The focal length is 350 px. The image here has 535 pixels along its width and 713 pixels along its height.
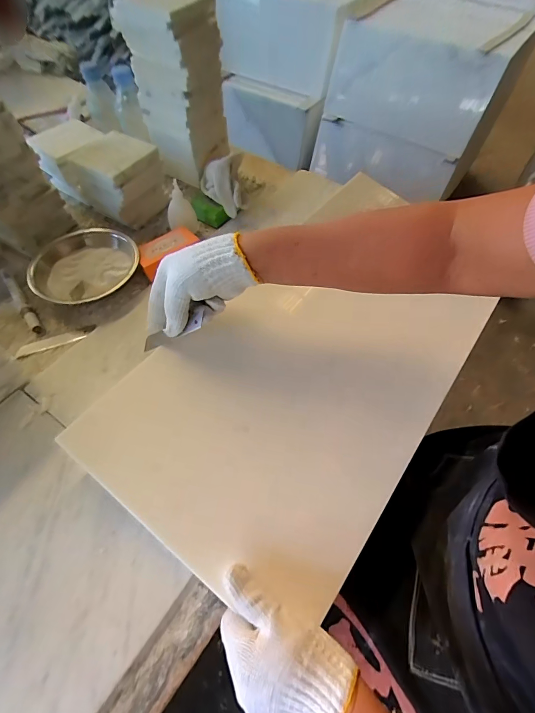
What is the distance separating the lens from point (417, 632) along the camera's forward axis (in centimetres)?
37.3

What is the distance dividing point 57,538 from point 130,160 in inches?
20.06

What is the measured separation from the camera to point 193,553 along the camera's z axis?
32.7cm

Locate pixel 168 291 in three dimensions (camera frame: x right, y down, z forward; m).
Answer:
(-0.101, -0.066, 0.356)

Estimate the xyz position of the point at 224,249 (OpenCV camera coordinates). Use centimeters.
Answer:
(-4.2, -10.4, 33.9)

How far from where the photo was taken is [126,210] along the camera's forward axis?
1.890 feet

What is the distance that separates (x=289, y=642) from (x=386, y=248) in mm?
350

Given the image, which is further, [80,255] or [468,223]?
[80,255]

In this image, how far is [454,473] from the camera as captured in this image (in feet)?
1.583

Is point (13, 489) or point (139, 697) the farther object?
point (13, 489)

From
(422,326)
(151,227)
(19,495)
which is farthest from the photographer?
(151,227)

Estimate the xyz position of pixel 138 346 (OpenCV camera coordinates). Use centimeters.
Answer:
(-16.7, -1.4, 45.4)

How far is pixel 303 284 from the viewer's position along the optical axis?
1.223 ft

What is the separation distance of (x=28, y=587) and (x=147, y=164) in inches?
22.09

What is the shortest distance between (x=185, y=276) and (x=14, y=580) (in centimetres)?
32.4

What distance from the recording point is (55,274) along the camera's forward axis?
0.517 meters

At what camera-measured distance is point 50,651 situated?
0.303 metres

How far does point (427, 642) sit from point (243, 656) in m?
0.209

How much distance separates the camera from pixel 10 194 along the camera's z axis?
518 millimetres

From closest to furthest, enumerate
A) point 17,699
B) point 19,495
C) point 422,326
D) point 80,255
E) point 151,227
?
point 17,699 → point 19,495 → point 422,326 → point 80,255 → point 151,227

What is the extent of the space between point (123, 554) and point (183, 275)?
0.272 metres

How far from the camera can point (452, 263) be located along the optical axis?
1.068 feet

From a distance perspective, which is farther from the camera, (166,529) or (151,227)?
(151,227)
